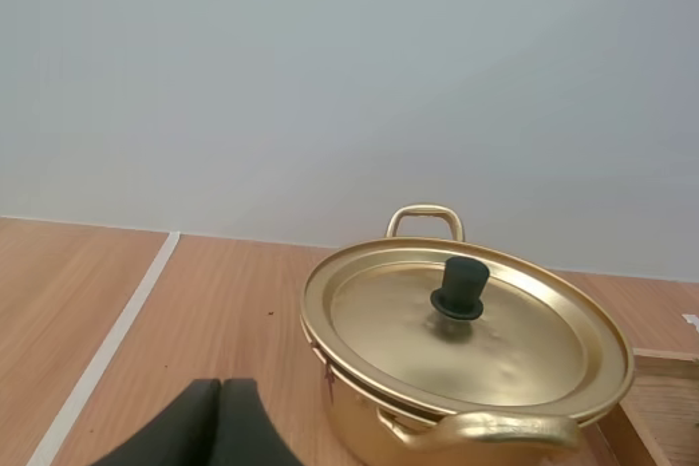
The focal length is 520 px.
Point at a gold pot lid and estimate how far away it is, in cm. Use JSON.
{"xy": [540, 350], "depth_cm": 26.2}
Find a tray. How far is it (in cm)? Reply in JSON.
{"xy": [651, 433], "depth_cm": 30.3}
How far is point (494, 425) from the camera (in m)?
0.20
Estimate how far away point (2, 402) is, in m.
0.31
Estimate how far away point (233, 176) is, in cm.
47.3
